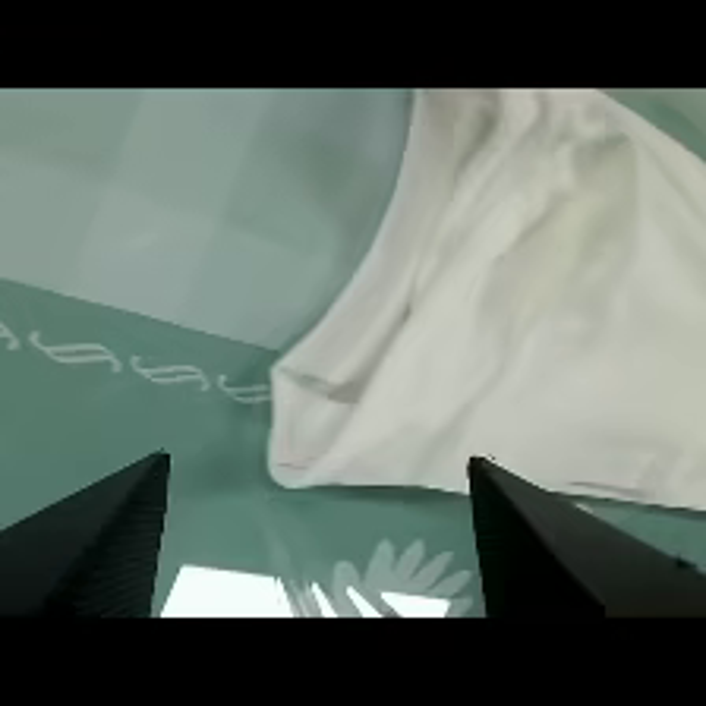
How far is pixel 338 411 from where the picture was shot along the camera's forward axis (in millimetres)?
323

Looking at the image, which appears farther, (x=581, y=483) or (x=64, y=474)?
(x=581, y=483)

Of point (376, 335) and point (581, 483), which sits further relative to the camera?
point (581, 483)

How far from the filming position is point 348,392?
322mm

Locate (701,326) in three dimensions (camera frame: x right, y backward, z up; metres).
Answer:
(0.197, -0.401, 0.021)

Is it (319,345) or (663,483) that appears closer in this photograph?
(319,345)

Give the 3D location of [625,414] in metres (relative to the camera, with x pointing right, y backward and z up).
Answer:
(0.159, -0.406, -0.026)

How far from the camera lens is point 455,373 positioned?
0.344 meters

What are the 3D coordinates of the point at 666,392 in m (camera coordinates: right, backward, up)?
(0.184, -0.413, -0.015)

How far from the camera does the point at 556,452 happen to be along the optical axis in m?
0.394

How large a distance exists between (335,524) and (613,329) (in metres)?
0.168

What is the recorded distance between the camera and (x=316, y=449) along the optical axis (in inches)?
12.78

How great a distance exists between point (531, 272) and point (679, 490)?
0.204 m

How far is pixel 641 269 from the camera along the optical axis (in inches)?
14.40

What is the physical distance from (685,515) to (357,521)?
0.238 metres

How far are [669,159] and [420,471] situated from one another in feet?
0.609

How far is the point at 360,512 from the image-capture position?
0.350 meters

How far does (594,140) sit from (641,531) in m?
0.243

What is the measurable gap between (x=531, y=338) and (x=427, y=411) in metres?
0.061

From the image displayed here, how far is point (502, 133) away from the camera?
0.309 meters

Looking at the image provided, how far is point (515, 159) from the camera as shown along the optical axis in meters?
0.314
